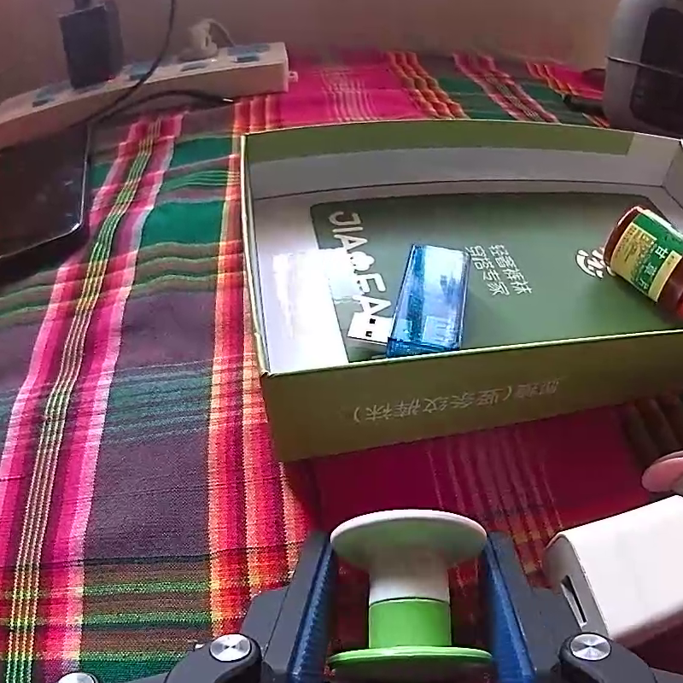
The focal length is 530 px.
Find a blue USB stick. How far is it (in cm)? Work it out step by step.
Location: (425, 298)
Endpoints: (397, 299), (465, 308)
Size in the image = sqrt((465 - 397)^2 + (308 - 299)^2) = 69 px
Real size: about 2.2 cm
Depth = focal length * real size / size in the image = 530 * 2.2 / 69 = 16.9 cm
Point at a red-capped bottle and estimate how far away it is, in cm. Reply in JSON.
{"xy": [670, 259], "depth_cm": 17.9}
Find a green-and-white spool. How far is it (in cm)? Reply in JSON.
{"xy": [409, 585], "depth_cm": 10.2}
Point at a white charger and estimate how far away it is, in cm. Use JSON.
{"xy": [640, 571], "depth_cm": 11.1}
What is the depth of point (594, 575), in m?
0.110
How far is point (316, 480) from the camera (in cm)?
14.2
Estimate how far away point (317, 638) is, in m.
0.089
